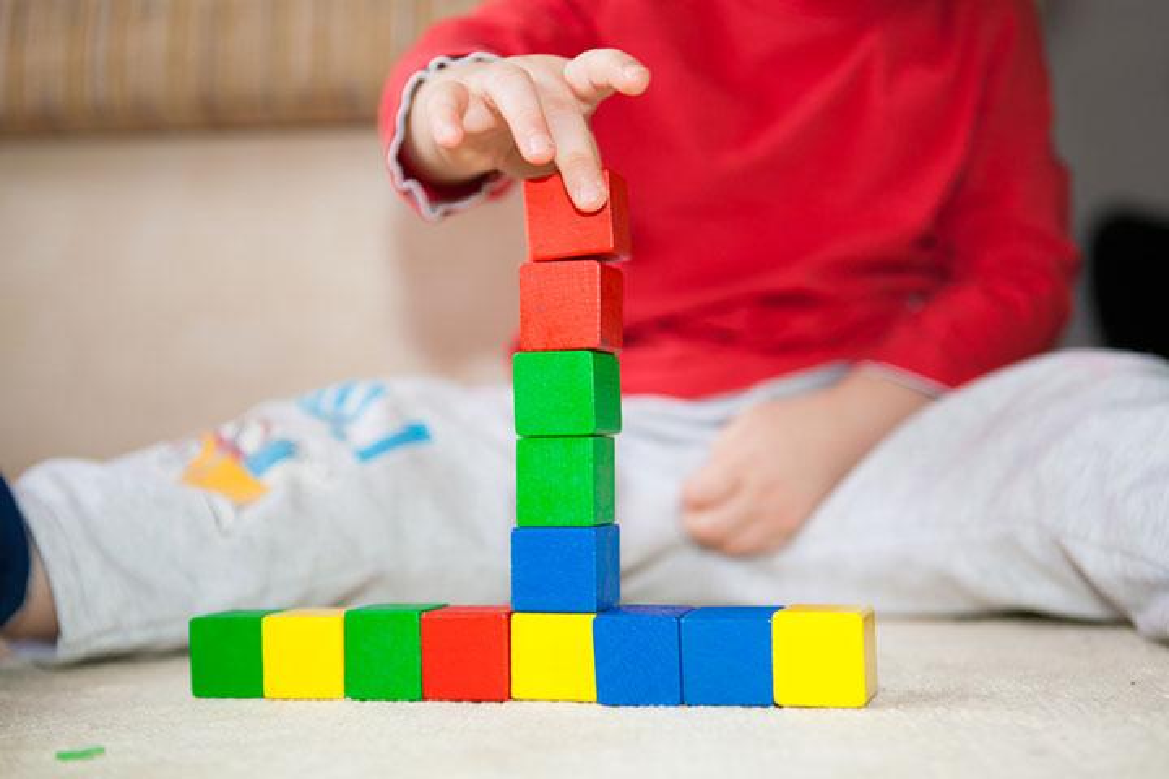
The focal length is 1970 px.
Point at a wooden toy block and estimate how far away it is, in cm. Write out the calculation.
Location: (823, 656)
Opposite edges: (772, 646), (875, 664)
Size in pixels = sqrt((875 - 772)^2 + (664 - 646)^2) = 105 px
True size ≈ 3.5 cm
Distance = focal length * true size / size in pixels = 1970 * 3.5 / 105 = 65.7 cm
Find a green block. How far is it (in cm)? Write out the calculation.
Location: (565, 393)
Opposite edges: (515, 390), (619, 396)
Size in pixels = sqrt((619 - 515)^2 + (396 - 390)^2) = 104 px
True size ≈ 3.7 cm
Distance = focal length * true size / size in pixels = 1970 * 3.7 / 104 = 70.1 cm
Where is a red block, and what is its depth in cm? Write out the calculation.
Location: (575, 224)
Opposite edges: (528, 216), (627, 228)
Size in pixels = sqrt((627 - 528)^2 + (228 - 216)^2) = 100 px
True size ≈ 3.6 cm
Distance = focal length * true size / size in pixels = 1970 * 3.6 / 100 = 70.9 cm
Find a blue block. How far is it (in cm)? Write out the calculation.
Location: (565, 568)
Opposite edges: (512, 572), (619, 565)
Size in pixels = sqrt((619 - 512)^2 + (572 - 565)^2) = 107 px
True size ≈ 3.8 cm
Distance = focal length * true size / size in pixels = 1970 * 3.8 / 107 = 70.0 cm
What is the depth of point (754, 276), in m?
0.99
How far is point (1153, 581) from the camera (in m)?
0.78
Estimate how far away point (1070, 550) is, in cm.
82.3
